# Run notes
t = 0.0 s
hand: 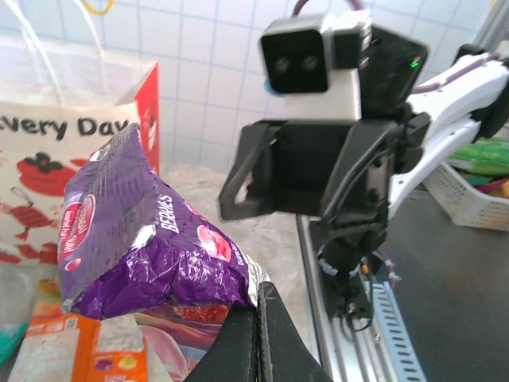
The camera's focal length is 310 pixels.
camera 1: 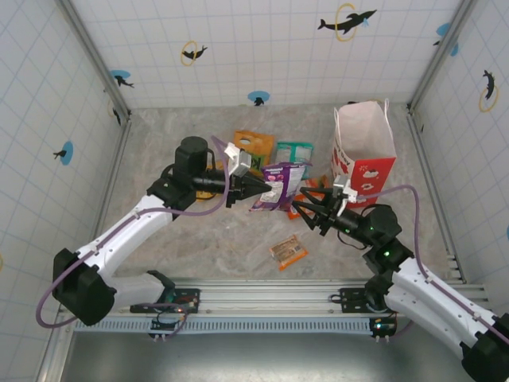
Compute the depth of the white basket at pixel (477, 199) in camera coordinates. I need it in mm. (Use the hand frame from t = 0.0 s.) approximately 627 mm
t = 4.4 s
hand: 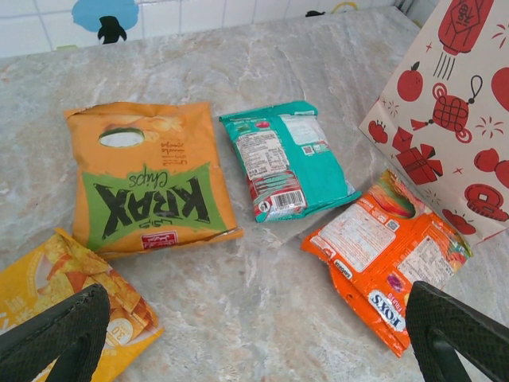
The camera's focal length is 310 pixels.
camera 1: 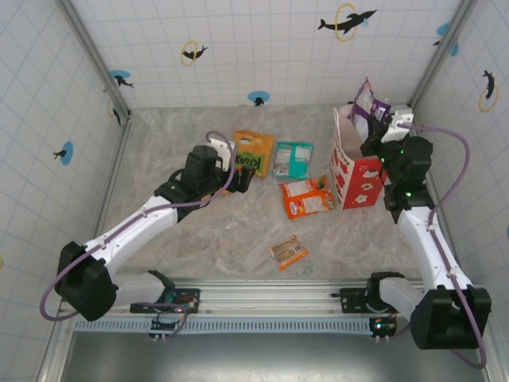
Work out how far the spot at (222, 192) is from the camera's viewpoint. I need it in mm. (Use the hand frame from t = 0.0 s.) approximately 166 mm
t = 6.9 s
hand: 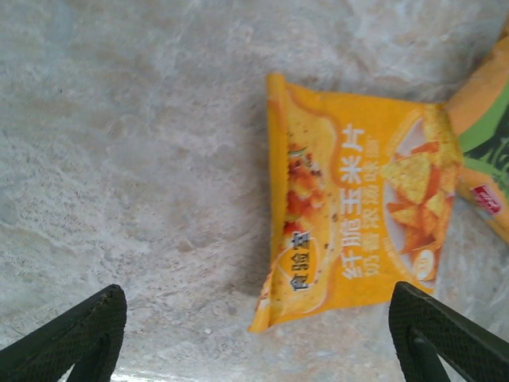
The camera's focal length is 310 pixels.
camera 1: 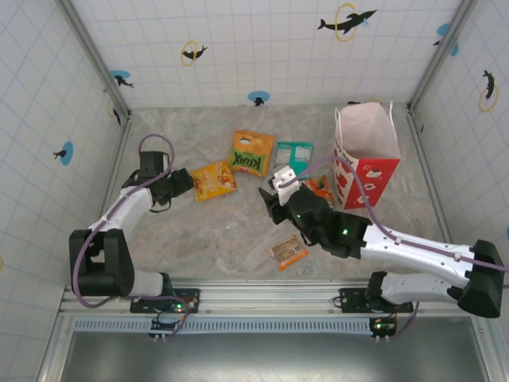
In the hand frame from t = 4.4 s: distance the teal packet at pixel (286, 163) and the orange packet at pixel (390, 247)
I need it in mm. approximately 139 mm
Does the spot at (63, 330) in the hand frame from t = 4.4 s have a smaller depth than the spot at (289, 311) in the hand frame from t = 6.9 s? yes
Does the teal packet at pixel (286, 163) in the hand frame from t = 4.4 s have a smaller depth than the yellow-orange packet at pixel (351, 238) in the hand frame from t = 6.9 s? no
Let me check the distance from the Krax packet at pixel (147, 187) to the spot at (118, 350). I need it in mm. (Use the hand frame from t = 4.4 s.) approximately 143 mm
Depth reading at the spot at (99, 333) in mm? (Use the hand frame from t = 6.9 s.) approximately 80 mm
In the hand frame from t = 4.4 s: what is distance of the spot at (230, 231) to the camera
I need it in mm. approximately 311 mm
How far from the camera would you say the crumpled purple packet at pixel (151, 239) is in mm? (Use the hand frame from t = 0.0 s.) approximately 65 mm
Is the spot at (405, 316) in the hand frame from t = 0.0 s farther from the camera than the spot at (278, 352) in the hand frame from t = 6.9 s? yes
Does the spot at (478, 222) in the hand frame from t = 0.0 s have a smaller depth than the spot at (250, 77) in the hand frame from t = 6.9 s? no
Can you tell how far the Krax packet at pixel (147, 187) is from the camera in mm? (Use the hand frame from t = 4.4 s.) approximately 305 mm
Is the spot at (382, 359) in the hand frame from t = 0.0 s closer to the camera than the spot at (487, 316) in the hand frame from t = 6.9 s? no
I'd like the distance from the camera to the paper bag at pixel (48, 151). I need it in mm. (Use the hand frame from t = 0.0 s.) approximately 279 mm
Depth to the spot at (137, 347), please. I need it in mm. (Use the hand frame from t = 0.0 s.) approximately 343 mm
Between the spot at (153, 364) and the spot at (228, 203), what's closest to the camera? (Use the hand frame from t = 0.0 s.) the spot at (228, 203)
